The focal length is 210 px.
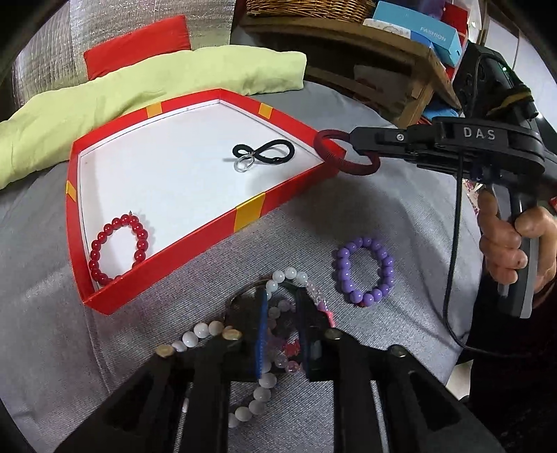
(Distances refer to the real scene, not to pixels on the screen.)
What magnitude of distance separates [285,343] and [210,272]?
0.229 ft

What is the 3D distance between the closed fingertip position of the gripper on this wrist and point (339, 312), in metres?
0.047

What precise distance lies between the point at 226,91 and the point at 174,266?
0.315 meters

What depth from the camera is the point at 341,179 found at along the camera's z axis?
0.741 feet

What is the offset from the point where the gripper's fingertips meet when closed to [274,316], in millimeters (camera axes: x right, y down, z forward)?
(-2, 15, 0)

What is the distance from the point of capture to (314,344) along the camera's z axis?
7.5 cm

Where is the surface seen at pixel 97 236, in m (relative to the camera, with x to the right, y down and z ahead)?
(-0.158, -0.002, 0.137)

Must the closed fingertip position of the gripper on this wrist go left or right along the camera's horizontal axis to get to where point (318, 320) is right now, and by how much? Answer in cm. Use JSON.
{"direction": "right", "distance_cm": 1.8}

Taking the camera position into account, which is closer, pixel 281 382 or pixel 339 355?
pixel 339 355

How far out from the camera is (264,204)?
165 mm

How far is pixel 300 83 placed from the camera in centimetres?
43.6

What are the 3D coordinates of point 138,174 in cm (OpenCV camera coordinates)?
(-14.8, -6.8, 18.4)

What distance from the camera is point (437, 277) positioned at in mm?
172

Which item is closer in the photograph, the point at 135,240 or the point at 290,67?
the point at 135,240

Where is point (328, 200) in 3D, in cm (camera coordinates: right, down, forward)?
(4.9, -3.7, 20.1)

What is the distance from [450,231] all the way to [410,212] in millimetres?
79

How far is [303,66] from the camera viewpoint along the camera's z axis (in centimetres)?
39.2

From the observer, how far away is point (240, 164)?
207 millimetres

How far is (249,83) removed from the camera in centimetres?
34.6

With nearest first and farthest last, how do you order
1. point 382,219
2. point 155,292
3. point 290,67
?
point 155,292
point 382,219
point 290,67

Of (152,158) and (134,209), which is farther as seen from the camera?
(152,158)

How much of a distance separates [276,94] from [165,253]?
0.447m

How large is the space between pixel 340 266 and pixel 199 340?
11.2cm

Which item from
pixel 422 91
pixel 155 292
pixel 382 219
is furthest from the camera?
pixel 422 91

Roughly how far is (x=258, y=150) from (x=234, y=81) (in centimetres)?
23.4

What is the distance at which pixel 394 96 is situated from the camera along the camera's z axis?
23.32 inches

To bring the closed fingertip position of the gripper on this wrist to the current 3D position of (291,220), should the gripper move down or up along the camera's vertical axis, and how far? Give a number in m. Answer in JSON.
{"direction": "up", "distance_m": 0.050}
